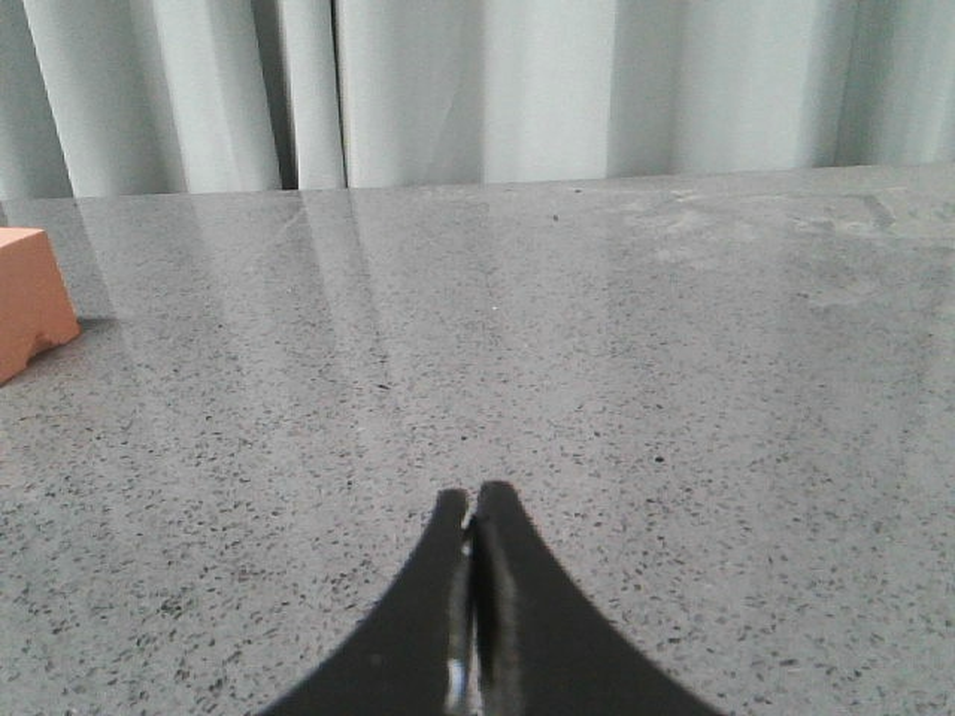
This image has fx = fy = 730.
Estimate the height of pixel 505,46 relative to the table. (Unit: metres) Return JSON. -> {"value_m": 0.112}
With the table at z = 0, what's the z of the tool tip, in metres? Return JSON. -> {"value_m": 0.081}
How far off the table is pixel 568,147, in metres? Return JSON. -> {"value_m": 0.030}
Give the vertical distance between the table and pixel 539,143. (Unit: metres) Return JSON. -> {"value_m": 0.033}
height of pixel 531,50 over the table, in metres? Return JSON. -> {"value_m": 0.109}
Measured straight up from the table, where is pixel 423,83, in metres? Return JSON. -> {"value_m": 0.087}
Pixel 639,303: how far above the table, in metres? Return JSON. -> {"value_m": 0.000}
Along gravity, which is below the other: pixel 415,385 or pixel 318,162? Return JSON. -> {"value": "pixel 415,385"}
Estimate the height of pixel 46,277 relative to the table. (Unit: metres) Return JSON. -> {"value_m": 0.037}
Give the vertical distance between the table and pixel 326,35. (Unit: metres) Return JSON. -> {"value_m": 0.129}
